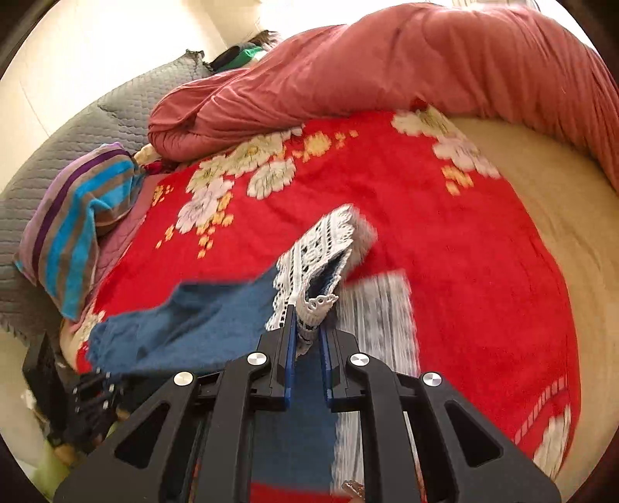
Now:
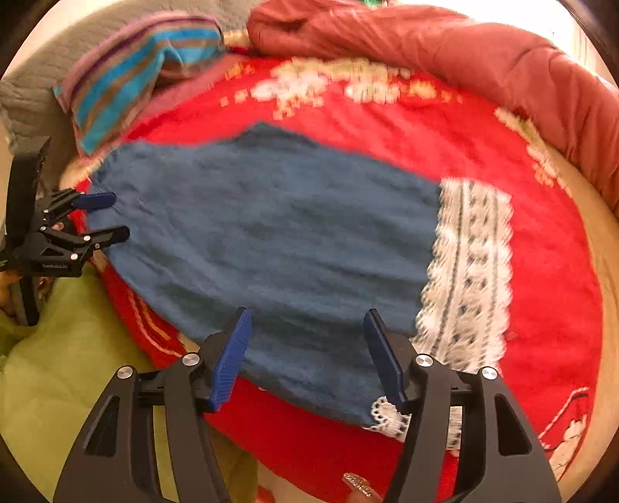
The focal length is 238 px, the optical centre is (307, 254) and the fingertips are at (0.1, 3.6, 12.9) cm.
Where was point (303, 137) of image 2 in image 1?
[221, 283]
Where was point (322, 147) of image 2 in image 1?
[237, 287]
